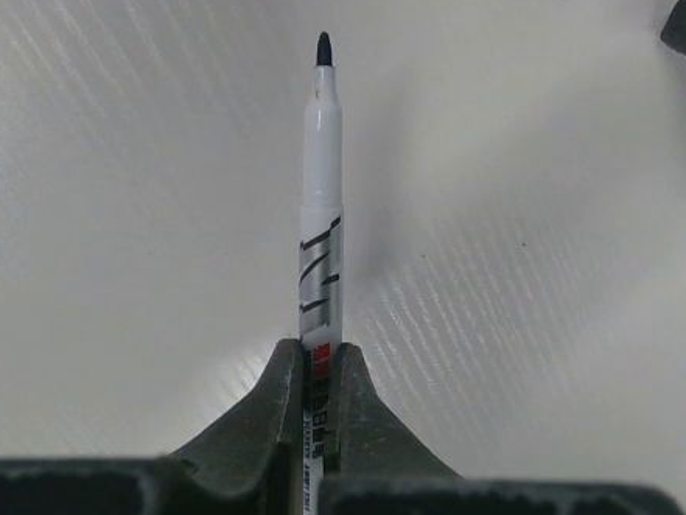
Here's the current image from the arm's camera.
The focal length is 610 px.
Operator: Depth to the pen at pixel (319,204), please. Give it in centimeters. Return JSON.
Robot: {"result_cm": 13}
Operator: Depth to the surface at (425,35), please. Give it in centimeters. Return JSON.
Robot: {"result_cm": 18}
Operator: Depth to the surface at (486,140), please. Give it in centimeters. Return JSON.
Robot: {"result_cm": 19}
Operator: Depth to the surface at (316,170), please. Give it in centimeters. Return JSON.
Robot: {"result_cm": 13}
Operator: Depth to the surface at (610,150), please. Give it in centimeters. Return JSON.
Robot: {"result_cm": 20}
